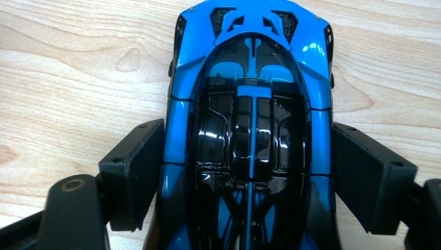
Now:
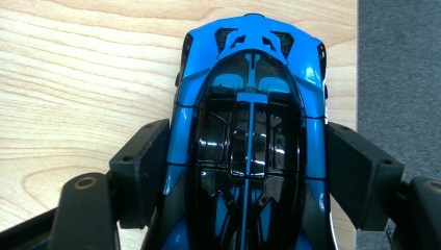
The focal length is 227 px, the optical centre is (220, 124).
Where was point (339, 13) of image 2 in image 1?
out of view
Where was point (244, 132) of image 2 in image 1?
moved
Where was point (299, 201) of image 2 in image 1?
on the gripper
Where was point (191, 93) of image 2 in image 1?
moved
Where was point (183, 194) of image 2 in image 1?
moved
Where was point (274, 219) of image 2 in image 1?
moved
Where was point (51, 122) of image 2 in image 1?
out of view
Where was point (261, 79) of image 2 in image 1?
moved
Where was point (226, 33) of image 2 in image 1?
moved
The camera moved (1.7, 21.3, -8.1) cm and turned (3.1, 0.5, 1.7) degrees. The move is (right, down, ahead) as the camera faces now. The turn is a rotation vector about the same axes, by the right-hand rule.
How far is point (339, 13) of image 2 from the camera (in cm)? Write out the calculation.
Match in image 1: out of view, so can't triangulate
Estimated depth ≈ 14.8 cm
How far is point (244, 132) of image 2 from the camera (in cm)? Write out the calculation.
Match in image 1: it moved, so can't triangulate
Estimated depth ≈ 8.2 cm
